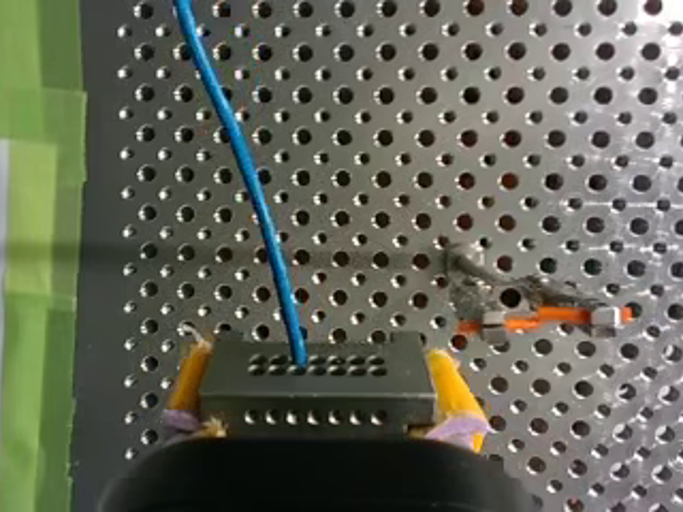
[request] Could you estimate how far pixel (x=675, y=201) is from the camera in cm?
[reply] 31.1 centimeters
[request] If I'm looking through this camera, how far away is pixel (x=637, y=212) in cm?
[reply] 31.2 centimeters
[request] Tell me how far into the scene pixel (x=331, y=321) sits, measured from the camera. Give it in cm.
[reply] 32.7 centimeters
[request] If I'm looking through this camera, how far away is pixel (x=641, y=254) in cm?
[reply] 31.4 centimeters
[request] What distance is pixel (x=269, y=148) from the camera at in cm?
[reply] 32.1 centimeters
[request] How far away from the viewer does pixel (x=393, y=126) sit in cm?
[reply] 31.7 centimeters
